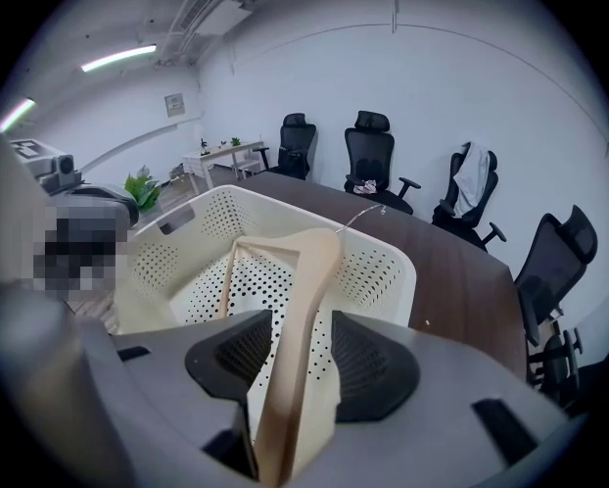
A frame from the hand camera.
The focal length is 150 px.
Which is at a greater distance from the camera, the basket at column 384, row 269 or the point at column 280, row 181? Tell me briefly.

Farther: the point at column 280, row 181

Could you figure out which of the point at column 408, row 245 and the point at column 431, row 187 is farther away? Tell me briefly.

Looks like the point at column 431, row 187.

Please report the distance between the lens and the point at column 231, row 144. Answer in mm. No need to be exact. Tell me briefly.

1907 mm from the camera.

